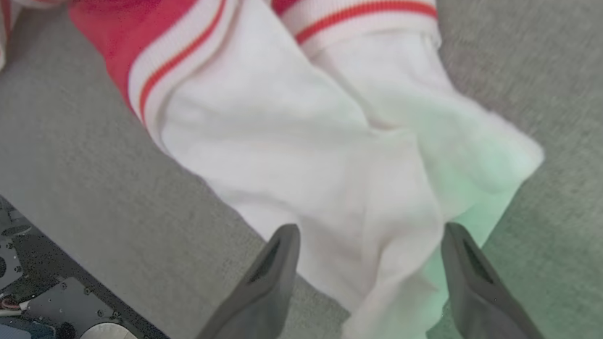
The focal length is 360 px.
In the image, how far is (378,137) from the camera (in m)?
0.095

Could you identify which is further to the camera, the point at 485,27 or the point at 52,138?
the point at 52,138

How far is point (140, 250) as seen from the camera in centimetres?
16.1

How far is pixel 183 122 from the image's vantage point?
0.108 metres

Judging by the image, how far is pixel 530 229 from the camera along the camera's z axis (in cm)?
10.1

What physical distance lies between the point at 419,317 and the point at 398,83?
0.067 m

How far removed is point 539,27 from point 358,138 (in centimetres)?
6.6

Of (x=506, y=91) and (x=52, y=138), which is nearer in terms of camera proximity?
(x=506, y=91)

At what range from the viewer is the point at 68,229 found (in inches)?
7.07

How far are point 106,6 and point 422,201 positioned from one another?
4.80 inches

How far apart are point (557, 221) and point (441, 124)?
1.92 inches

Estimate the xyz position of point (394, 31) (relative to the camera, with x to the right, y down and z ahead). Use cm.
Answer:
(2.6, -3.9, 9.8)

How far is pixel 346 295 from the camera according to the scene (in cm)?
11.3

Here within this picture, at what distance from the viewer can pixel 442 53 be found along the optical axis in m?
0.109

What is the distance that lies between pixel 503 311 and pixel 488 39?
0.262ft

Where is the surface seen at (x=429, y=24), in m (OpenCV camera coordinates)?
(0.036, -0.041, 0.098)

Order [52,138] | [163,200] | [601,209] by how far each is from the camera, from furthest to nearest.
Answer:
1. [52,138]
2. [163,200]
3. [601,209]

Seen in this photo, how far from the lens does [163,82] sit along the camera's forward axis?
0.105m

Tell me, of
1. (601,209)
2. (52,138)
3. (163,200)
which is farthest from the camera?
(52,138)

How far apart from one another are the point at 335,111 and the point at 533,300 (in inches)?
3.28

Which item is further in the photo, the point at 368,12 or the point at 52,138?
the point at 52,138

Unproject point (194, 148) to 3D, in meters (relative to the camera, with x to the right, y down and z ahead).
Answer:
(-0.031, -0.006, 0.114)

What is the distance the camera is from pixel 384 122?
0.097m
